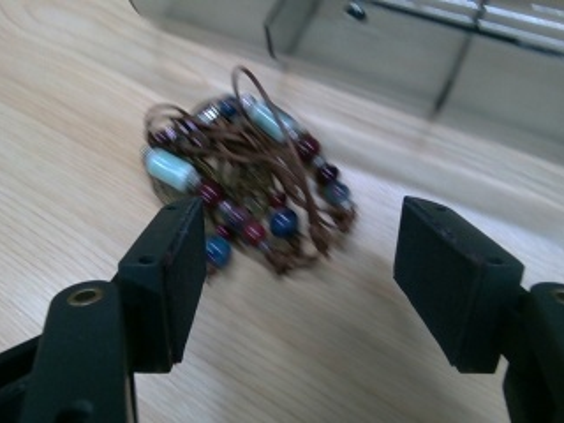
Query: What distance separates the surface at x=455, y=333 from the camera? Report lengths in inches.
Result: 2.9 in
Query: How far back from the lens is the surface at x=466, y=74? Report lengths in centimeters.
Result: 13.8 cm
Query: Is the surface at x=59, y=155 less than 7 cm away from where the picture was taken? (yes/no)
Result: no
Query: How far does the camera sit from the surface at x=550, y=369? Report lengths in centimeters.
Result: 5.6 cm
